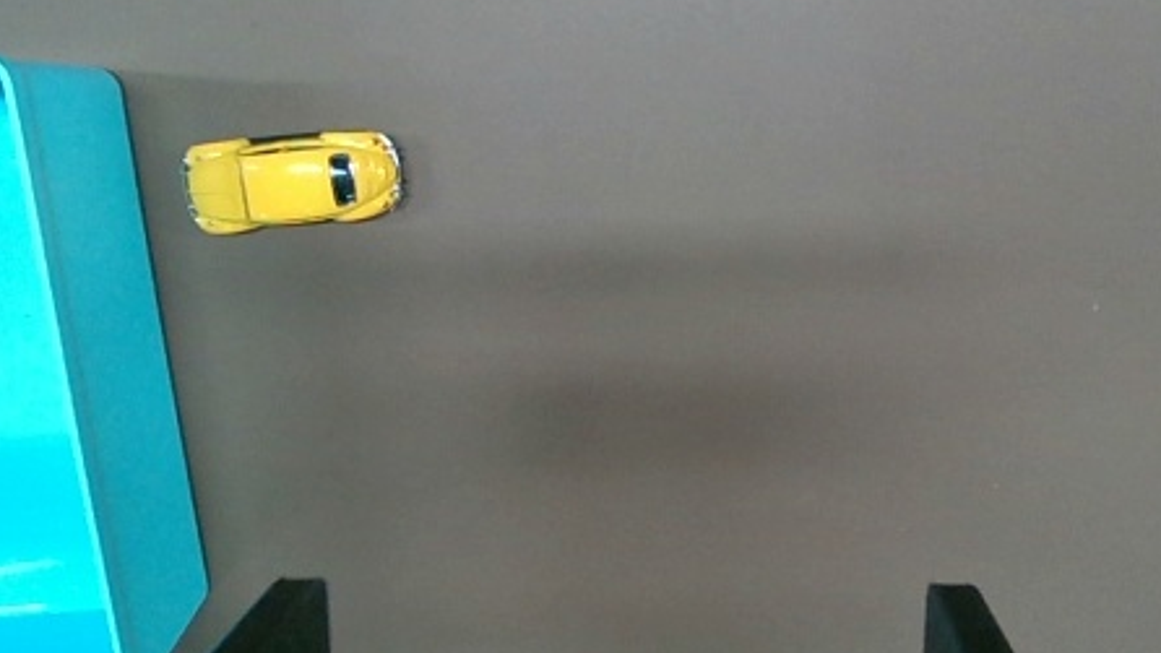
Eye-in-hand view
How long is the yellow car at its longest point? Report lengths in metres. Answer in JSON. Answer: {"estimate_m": 0.11}
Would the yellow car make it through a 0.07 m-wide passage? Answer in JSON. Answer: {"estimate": true}
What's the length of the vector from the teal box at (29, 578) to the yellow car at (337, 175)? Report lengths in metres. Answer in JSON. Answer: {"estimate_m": 0.31}
